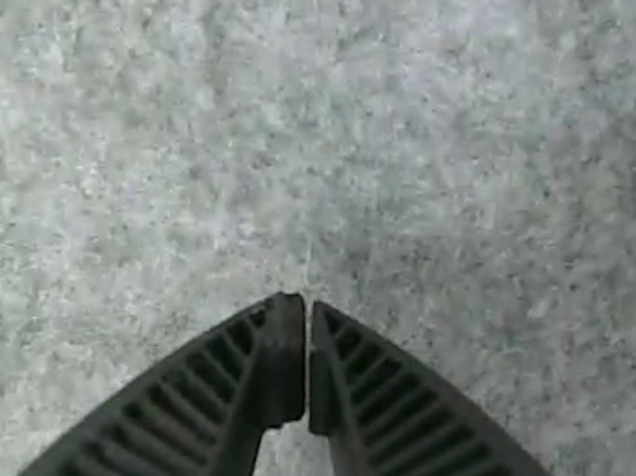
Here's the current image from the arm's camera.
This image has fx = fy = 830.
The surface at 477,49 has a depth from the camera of 13.8 centimetres.
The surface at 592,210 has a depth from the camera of 13.5 centimetres.
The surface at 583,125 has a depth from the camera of 13.6 centimetres.
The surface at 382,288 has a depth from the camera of 13.8 centimetres.
